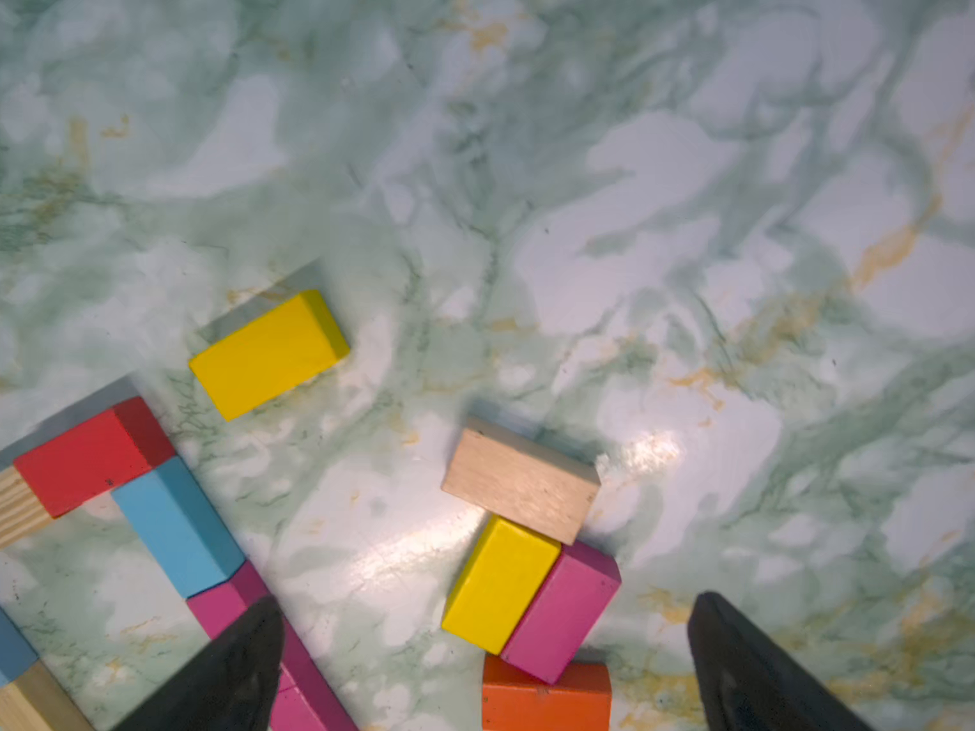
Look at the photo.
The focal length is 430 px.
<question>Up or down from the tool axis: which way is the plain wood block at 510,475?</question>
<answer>Down.</answer>
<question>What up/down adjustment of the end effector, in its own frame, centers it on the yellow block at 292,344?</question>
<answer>Up by 0.023 m.</answer>
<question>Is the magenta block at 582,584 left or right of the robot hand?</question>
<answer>Right.</answer>
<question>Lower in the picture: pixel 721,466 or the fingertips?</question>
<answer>The fingertips.</answer>
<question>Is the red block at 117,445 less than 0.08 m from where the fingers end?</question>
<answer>No.</answer>
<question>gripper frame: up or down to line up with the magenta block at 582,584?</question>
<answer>Down.</answer>
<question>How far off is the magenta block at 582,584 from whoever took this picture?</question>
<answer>0.185 m.</answer>
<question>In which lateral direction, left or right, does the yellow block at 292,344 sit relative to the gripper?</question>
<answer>Left.</answer>
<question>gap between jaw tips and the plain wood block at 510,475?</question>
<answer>0.082 m.</answer>
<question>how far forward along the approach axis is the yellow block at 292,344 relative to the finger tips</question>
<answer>0.092 m.</answer>
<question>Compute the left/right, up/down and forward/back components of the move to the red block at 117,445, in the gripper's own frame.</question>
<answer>Left by 0.157 m; down by 0.020 m; forward by 0.089 m.</answer>
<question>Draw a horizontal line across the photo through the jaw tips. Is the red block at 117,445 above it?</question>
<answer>Yes.</answer>
